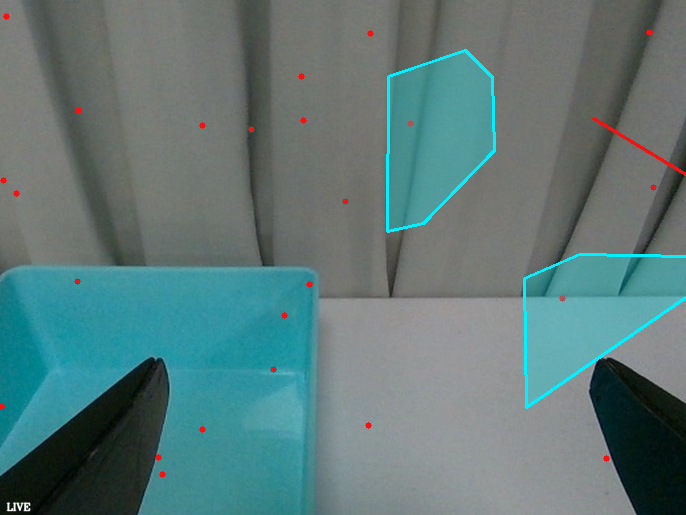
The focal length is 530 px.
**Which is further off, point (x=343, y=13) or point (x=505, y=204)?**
point (x=505, y=204)

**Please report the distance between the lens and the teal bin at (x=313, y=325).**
about 34.6 cm

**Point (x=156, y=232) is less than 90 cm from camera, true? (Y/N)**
Y

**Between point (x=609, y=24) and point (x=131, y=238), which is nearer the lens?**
point (x=609, y=24)

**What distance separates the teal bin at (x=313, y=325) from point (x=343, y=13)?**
about 22.9 cm

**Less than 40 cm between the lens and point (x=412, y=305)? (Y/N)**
N

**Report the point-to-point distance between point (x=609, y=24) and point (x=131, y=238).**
about 45.8 cm

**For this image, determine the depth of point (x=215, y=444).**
about 38.8 cm

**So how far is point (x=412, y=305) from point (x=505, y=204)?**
about 13.7 cm

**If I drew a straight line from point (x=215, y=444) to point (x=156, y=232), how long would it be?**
about 20.2 cm

